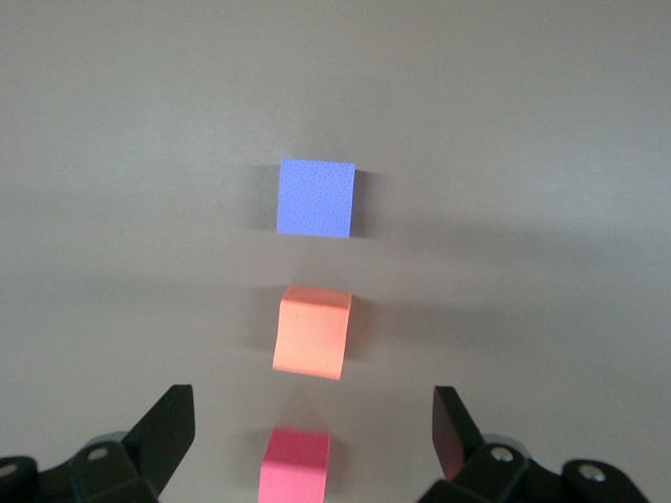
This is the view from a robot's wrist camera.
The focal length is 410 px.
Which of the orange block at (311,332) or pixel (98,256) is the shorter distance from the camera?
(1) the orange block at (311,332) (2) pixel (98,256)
1
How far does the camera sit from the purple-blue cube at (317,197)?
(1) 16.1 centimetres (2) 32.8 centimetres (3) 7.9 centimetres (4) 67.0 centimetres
2
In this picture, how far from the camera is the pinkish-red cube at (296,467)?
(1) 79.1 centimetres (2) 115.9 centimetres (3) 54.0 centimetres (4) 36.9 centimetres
4
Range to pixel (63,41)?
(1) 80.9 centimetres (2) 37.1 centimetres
2
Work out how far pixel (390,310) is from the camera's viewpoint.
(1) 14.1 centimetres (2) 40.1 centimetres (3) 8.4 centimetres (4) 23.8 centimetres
2
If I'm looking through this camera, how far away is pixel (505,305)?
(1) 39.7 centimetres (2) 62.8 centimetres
1
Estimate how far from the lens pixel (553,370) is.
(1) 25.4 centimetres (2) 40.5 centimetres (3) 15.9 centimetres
2
